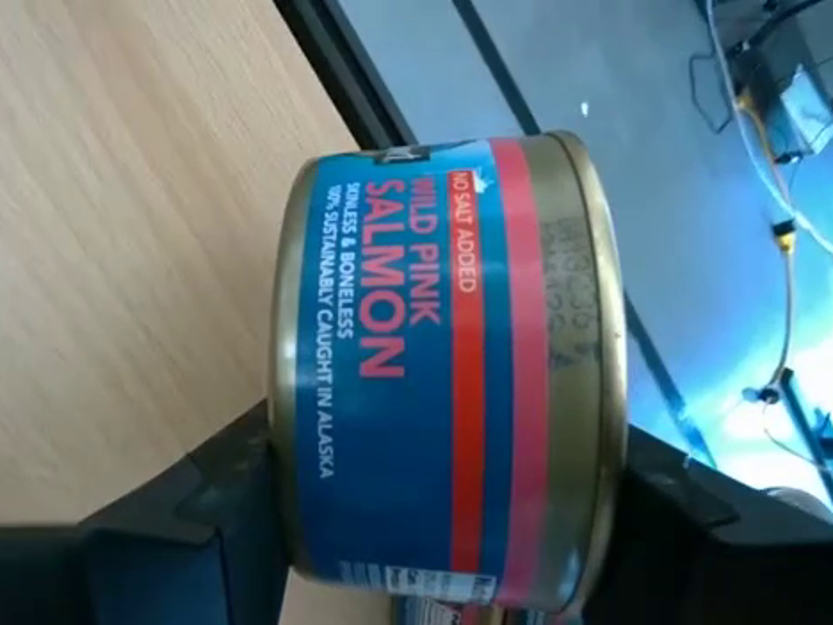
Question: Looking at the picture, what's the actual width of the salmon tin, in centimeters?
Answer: Side to side, the width of the salmon tin is about 4.4 centimeters.

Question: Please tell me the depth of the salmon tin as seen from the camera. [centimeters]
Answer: The depth of the salmon tin is 7.1 centimeters.

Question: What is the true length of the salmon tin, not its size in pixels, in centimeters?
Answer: A ruler laid along the salmon tin would read about 6.8 centimeters.

